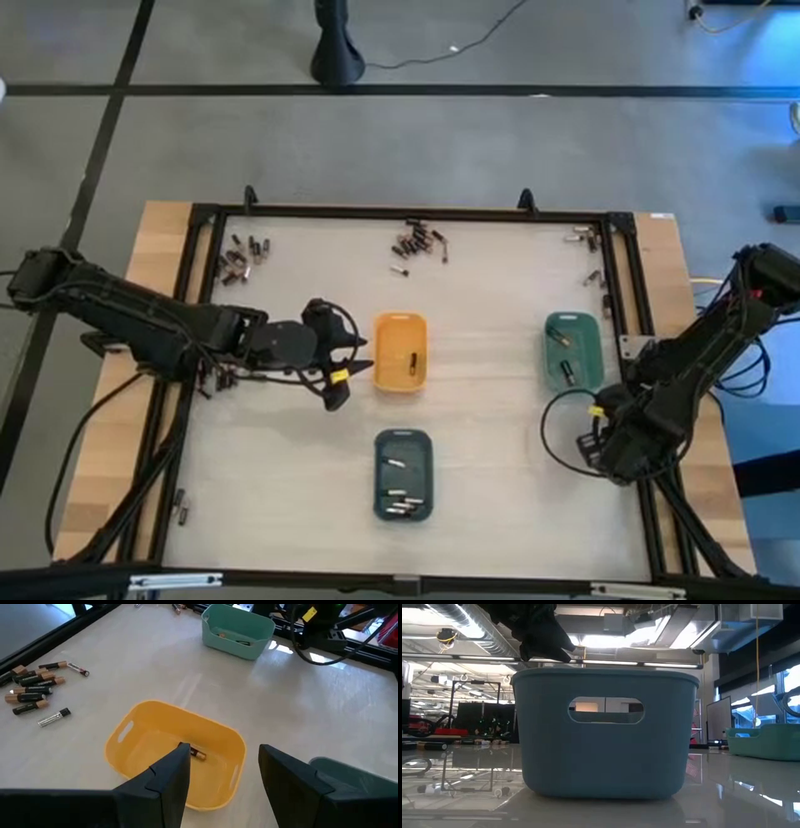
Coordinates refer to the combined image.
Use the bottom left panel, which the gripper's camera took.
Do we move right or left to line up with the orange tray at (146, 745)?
left
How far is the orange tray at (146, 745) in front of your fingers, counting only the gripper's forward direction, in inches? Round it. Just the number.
6
